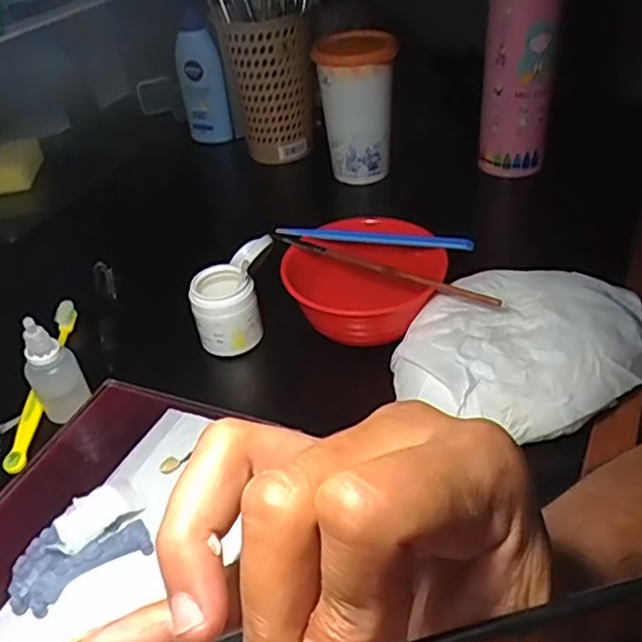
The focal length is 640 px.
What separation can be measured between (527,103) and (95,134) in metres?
0.537

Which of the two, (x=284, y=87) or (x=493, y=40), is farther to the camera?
(x=284, y=87)

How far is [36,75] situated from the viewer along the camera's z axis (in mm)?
784

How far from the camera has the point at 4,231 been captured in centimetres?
61.8

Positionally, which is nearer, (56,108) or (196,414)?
(196,414)

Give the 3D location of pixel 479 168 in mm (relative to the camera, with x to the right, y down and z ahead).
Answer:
(156, -150, 633)

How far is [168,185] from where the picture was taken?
0.730 m

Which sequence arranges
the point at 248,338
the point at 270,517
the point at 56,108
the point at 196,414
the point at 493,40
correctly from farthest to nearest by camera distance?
the point at 56,108 > the point at 493,40 > the point at 248,338 > the point at 196,414 > the point at 270,517

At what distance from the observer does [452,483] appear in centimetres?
14.3

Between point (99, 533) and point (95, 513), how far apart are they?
0.011 meters

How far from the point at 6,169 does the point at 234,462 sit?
2.032 feet

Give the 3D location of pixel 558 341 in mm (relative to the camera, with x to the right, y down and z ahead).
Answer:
(139, 12, 377)

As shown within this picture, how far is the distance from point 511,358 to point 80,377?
10.75 inches

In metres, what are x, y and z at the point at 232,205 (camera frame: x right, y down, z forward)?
(-0.097, -0.127, 0.702)

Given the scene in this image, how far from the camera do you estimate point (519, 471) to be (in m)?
0.156

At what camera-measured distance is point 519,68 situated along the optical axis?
56.1 centimetres

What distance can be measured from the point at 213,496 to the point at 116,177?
66.4 cm

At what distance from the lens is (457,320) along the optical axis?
0.396 meters

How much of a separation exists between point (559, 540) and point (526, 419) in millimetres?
143

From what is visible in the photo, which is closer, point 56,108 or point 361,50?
point 361,50

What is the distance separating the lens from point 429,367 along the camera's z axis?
376 mm

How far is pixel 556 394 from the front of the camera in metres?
0.355

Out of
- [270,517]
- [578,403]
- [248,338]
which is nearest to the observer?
[270,517]
